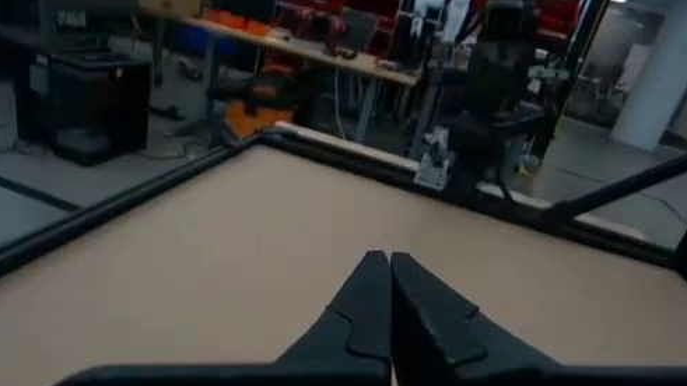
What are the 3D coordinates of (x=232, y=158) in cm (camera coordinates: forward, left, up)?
(74.5, 18.0, 5.6)

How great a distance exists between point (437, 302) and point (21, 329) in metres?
0.377

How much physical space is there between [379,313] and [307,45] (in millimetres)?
3112

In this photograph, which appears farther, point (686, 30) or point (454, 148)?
point (686, 30)

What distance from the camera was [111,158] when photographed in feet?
8.659

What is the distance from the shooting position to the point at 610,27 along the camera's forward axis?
4.427m

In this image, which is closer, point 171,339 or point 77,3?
point 171,339

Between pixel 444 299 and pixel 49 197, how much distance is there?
2463 millimetres

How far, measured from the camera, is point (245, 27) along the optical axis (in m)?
3.021

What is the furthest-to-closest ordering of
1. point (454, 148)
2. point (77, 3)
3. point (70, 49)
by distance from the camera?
point (77, 3) > point (70, 49) > point (454, 148)

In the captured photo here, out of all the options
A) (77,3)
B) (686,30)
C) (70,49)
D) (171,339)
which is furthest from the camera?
(686,30)

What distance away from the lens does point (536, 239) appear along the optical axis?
2.339ft

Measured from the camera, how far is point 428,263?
22.37 inches

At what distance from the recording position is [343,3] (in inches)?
147.10

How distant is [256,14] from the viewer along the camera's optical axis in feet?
12.702

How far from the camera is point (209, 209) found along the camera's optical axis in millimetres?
573

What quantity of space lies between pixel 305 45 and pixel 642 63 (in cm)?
357.3

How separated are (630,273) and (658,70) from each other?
15.512ft

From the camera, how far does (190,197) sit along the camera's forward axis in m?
0.591

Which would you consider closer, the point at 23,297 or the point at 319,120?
the point at 23,297

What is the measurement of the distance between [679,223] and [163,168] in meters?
3.850

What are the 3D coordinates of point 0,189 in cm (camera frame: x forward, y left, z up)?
(210.1, 156.8, 1.6)

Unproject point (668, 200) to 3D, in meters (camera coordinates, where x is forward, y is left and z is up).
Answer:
(3.896, -2.881, -0.068)
